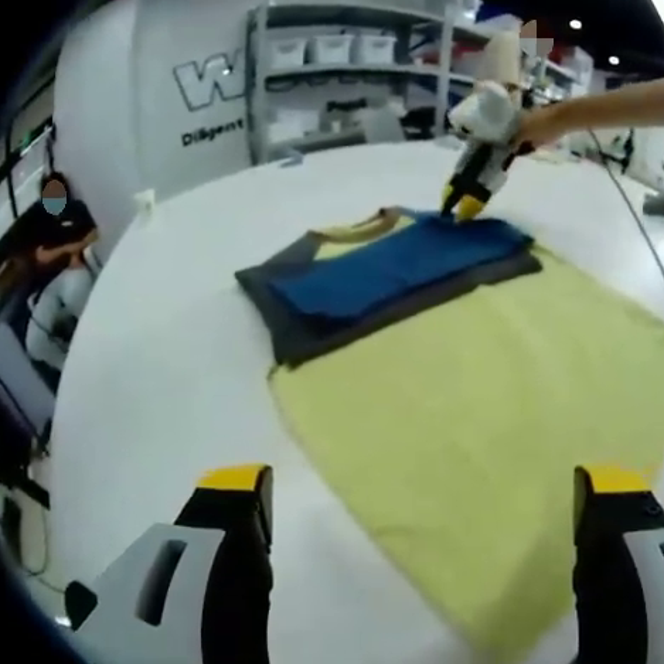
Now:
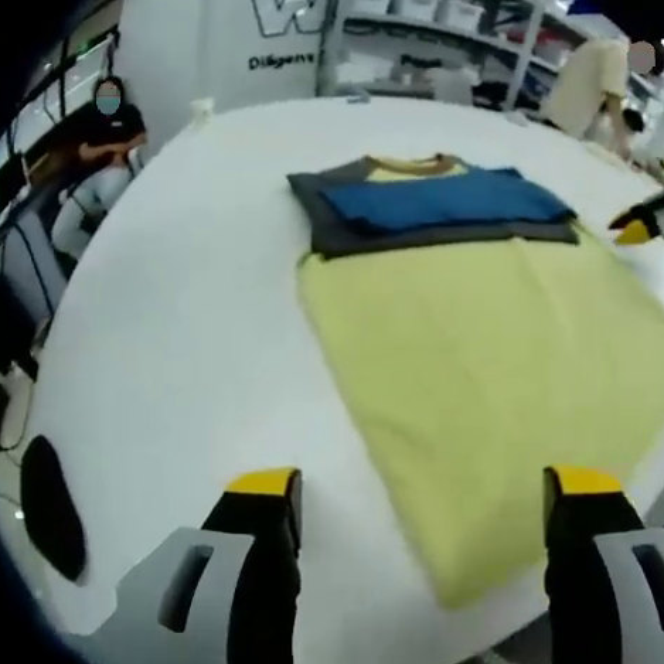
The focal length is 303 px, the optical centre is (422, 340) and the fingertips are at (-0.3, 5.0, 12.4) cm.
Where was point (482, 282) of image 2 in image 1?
[455, 348]
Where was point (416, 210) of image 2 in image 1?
[371, 286]
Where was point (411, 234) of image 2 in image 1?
[371, 316]
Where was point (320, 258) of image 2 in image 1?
[287, 367]
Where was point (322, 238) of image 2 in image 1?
[283, 345]
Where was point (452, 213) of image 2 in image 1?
[408, 278]
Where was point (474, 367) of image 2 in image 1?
[466, 443]
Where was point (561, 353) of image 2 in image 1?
[550, 398]
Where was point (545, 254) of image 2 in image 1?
[512, 292]
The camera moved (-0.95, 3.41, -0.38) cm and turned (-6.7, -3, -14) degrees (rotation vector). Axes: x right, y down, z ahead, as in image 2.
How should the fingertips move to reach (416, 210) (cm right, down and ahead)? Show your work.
Same point in image 1: (371, 286)
Lens distortion: too large to triangulate
Estimated depth: about 27.2 cm
Right of the camera: about -0.5 cm
Down from the camera: about -12.5 cm
Offset = (right, down, depth) - fingertips = (-0.5, -12.5, 27.2) - (-0.3, 5.0, 12.4) = (-0.2, -17.5, 14.8) cm
If I closed now, would that point be between the fingertips? no
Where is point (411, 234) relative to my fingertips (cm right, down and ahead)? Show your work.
Same point in image 1: (371, 316)
Lens distortion: too large to triangulate
Estimated depth: about 25.1 cm
Right of the camera: about -1.0 cm
Down from the camera: about -9.2 cm
Offset = (right, down, depth) - fingertips = (-1.0, -9.2, 25.1) - (-0.3, 5.0, 12.4) = (-0.7, -14.2, 12.7) cm
If I closed now, would that point be between the fingertips? no
